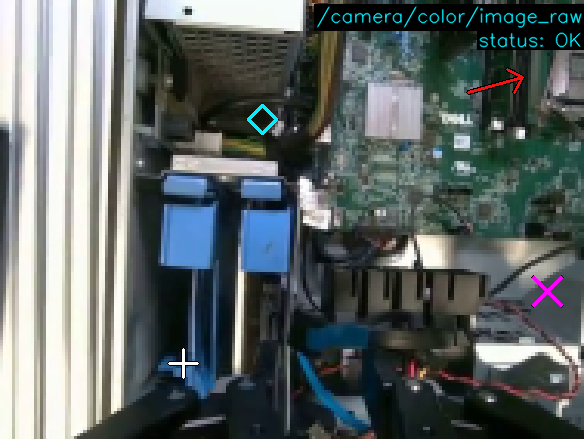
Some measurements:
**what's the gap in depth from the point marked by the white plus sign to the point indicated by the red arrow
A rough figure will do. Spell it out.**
One hundred twenty-one millimetres

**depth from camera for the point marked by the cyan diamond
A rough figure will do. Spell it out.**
Three hundred eleven millimetres

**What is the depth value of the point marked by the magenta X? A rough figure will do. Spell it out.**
Two hundred eighty-three millimetres

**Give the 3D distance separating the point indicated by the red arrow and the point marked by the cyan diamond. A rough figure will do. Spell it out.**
Two hundred twelve millimetres

